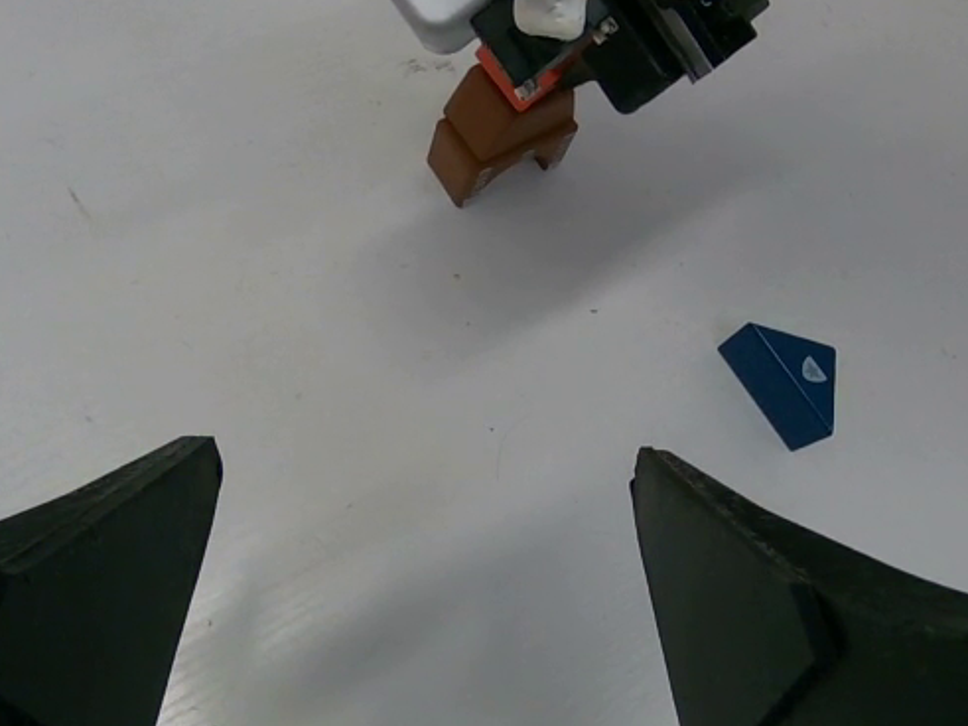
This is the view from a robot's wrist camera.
Q1. In this photo, which way should my eyes move to go from the brown block seen at (484, 117) to the blue block seen at (787, 369), right or left?
A1. right

Q2. To separate the brown block seen at (484, 117) from the blue block seen at (787, 369) by inserting the gripper between them, on which side of the blue block seen at (787, 369) does it enter in the image, left or right?
A2. left

